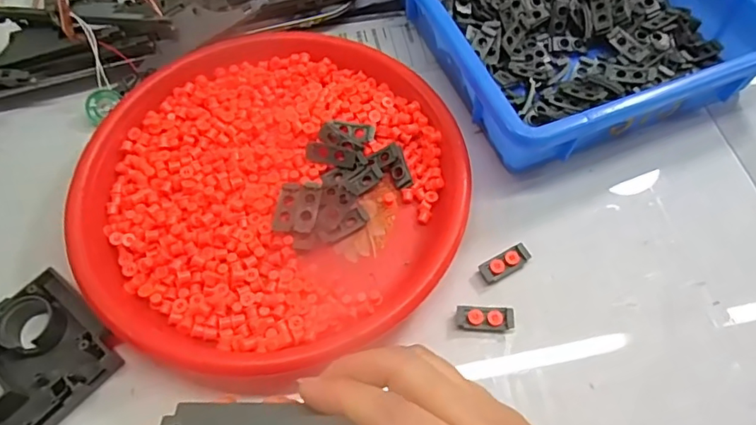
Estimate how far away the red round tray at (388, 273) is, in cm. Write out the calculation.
Edges: (65, 204), (470, 204)
Actual size ≈ 27.9 cm
Size in the image = 470 - 65 = 405 px
Focal length ≈ 520 px
Depth = focal length · actual size / size in the image = 520 · 27.9 / 405 = 35.8 cm
